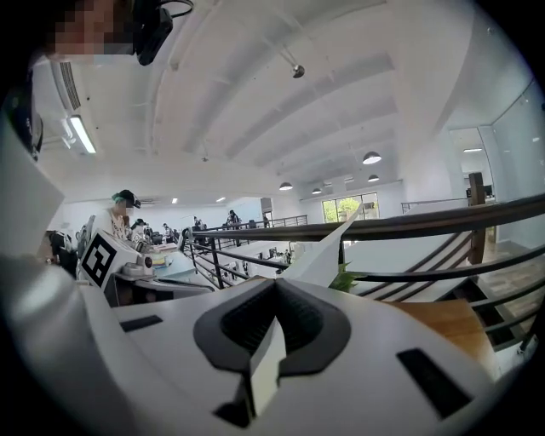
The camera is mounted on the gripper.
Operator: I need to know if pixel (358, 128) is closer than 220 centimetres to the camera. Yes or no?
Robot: no
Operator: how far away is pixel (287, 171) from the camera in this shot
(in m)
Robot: 5.615
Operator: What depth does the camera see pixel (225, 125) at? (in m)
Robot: 2.823
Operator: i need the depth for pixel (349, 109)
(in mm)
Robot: 2442
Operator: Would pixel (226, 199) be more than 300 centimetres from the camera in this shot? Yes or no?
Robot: yes
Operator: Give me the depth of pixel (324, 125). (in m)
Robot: 3.124
